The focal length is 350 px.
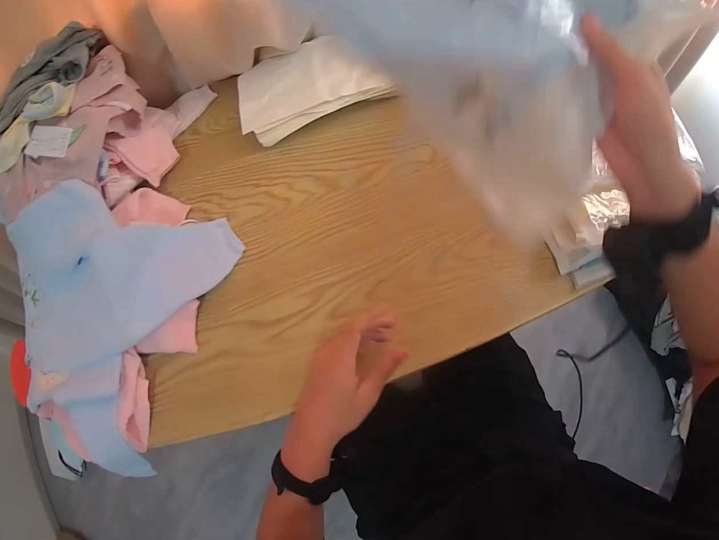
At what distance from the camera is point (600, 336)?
108.9 cm

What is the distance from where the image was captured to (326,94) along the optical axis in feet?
1.576

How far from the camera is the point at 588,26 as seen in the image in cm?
15.6

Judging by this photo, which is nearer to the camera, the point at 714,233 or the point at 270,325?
the point at 714,233

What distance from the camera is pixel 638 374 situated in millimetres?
941

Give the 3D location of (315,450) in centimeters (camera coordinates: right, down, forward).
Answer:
(-4.9, 17.5, 30.9)

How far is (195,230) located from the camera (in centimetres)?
43.6

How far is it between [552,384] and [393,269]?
94.5 cm

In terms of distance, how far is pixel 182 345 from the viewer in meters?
0.406

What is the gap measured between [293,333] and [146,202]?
0.293 meters

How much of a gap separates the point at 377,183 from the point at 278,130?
0.574 feet

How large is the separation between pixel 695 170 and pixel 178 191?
82.9 centimetres

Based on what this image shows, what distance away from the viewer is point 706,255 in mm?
164

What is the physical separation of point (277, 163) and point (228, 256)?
154 millimetres

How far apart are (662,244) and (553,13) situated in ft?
0.591

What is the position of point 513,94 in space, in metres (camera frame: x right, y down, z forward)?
(0.084, -0.099, 0.166)

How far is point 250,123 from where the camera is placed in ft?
1.590

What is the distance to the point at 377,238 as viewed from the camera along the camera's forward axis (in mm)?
438

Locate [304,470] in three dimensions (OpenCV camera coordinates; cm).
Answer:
(-6.3, 19.9, 30.7)
